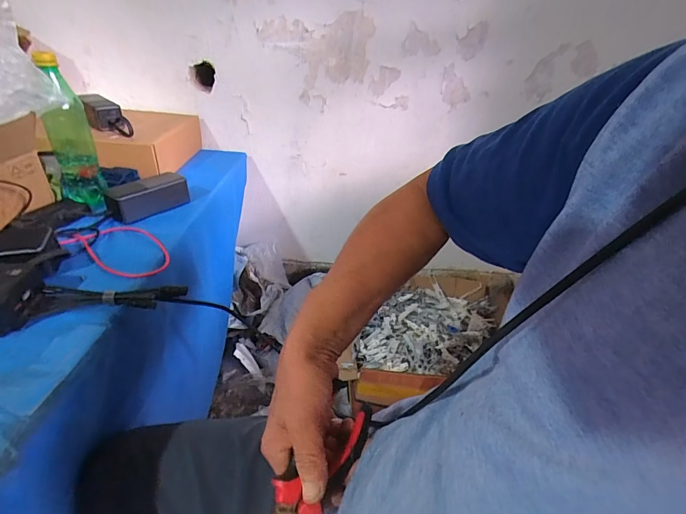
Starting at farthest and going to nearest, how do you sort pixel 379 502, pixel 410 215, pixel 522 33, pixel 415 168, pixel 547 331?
pixel 415 168
pixel 522 33
pixel 410 215
pixel 379 502
pixel 547 331

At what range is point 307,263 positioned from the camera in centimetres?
115.6

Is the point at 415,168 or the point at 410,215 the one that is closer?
the point at 410,215

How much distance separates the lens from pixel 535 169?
0.263 meters

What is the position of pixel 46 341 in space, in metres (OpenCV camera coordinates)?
(-0.321, 0.092, 0.397)

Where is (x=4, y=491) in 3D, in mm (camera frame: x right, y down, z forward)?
(-274, 190, 297)

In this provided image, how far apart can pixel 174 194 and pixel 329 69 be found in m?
0.456

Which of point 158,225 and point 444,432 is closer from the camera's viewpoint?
point 444,432

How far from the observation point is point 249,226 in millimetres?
1045

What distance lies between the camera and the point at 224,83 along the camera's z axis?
880mm

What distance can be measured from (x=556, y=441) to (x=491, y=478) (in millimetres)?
48

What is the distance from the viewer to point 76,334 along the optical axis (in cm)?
40.7

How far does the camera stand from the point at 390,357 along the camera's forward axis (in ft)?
2.961

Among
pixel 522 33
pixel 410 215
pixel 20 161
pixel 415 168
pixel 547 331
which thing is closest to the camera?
pixel 547 331

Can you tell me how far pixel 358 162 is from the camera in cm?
96.1

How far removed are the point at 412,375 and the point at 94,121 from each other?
2.879 ft

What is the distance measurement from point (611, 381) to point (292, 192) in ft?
2.987

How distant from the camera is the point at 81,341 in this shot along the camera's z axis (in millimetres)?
399

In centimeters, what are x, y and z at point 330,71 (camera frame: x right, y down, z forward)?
(-2.8, -42.7, 84.4)

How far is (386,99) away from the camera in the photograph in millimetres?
878

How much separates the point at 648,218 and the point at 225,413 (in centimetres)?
106.2

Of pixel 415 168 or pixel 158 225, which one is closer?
pixel 158 225

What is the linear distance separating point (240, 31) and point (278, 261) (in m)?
0.576
